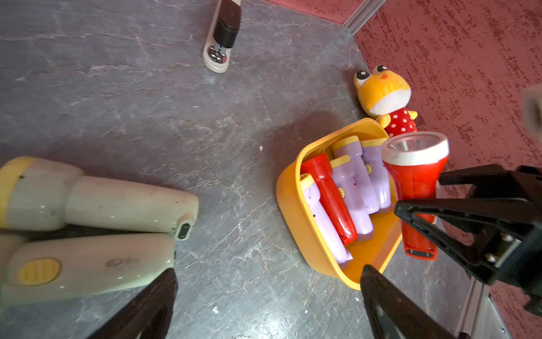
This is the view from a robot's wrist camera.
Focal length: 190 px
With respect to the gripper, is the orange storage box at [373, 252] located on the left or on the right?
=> right
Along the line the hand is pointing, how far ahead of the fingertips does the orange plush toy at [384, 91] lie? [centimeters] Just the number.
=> 35.4
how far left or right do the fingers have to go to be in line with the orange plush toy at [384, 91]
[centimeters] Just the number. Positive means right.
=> 23.9
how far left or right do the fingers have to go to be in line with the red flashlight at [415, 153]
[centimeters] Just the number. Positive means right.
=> 12.3
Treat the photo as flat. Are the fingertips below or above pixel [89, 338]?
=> above
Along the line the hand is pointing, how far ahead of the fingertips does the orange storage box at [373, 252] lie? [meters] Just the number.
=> 0.116
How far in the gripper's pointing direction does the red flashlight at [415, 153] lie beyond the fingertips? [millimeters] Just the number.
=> 85
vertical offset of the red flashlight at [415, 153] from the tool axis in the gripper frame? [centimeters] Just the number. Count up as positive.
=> 2.6
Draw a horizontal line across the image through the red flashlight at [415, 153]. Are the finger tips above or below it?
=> below
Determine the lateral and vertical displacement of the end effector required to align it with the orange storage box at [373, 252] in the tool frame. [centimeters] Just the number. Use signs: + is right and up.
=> 13.9, -11.9
